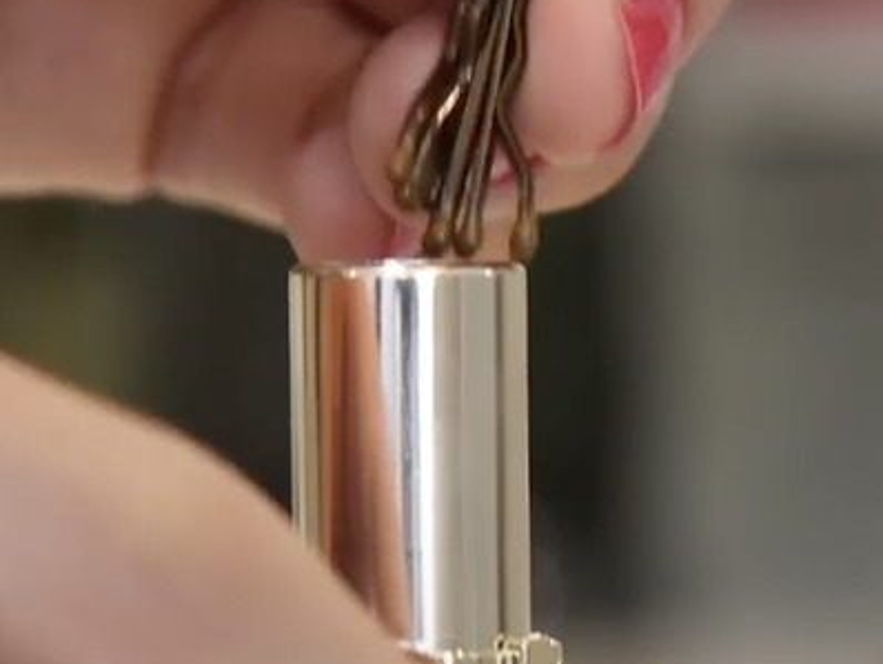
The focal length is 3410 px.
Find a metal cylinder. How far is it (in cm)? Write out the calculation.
Position in the image: (415, 445)
Endpoints: (389, 263), (447, 649)
Apparent size = √((447 - 389)² + (649 - 263)²) = 390 px
True size ≈ 2.4 cm
Distance from the camera = focal length × true size / apparent size = 3410 × 2.4 / 390 = 21.0 cm
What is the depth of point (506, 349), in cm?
21.2
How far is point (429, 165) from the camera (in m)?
0.219
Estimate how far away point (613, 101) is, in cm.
23.5
